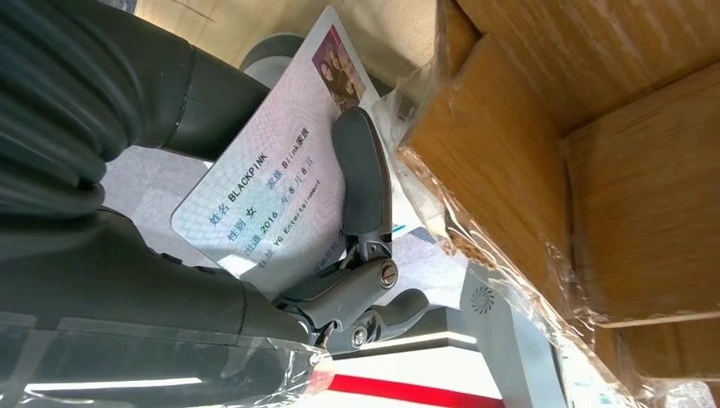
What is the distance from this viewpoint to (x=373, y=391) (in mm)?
825

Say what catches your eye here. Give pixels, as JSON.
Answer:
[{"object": "pale ID card", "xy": [255, 204]}]
